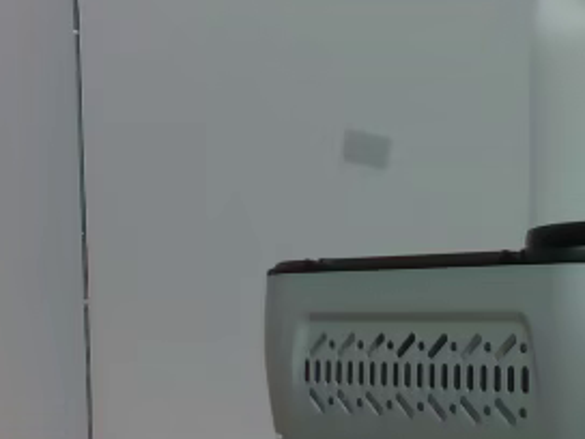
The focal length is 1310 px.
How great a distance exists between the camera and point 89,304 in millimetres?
891

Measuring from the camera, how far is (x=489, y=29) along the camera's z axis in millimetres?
806

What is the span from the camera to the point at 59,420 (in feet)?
2.835

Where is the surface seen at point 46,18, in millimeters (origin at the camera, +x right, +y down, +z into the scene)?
(-159, -130, 855)

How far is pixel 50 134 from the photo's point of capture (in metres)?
0.859

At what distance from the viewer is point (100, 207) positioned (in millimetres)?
886

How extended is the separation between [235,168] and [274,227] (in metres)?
0.046

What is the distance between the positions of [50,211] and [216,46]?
153 mm

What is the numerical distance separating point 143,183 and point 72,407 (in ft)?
0.517

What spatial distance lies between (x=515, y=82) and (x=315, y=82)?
12.8 cm

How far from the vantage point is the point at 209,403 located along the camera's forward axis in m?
0.868

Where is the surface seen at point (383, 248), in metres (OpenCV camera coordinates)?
(0.058, 0.019, 0.830)

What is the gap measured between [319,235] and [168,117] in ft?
0.424

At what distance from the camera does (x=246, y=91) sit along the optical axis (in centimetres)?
85.3

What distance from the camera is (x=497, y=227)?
80.8cm

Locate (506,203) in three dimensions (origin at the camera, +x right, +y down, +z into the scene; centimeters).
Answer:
(13.2, -1.0, 80.6)

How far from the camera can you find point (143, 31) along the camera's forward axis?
872mm

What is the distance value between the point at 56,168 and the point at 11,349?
0.415 ft
